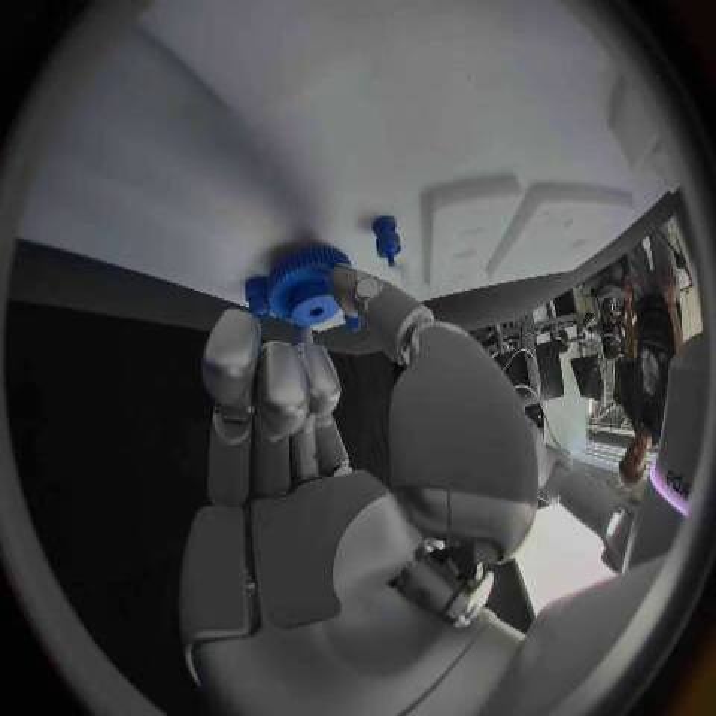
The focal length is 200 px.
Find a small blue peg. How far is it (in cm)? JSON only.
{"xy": [387, 231], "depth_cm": 10.1}
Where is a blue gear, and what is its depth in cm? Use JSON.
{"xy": [306, 290], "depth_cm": 12.4}
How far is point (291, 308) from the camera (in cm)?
13.3
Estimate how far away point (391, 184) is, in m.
0.080
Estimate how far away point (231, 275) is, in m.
0.122
